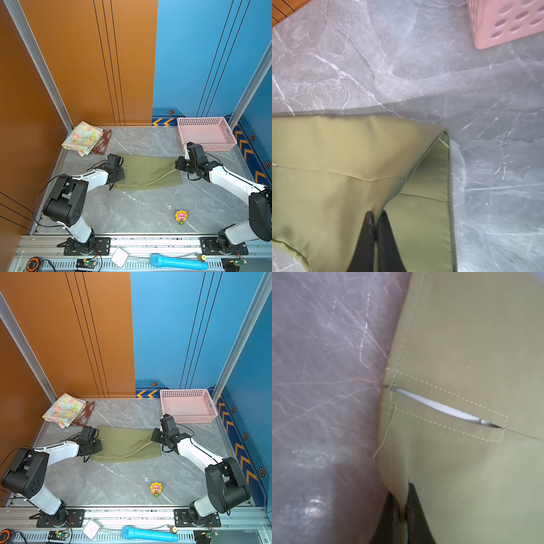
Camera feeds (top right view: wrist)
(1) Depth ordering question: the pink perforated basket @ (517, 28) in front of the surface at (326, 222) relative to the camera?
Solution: yes
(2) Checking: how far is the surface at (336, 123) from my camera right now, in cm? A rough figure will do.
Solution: 22 cm
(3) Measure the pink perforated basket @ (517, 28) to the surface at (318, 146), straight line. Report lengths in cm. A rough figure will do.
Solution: 28 cm
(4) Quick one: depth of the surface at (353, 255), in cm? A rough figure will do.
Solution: 6 cm
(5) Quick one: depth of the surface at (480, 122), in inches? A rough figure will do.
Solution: 7 in
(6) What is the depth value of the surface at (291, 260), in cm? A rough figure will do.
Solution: 23 cm
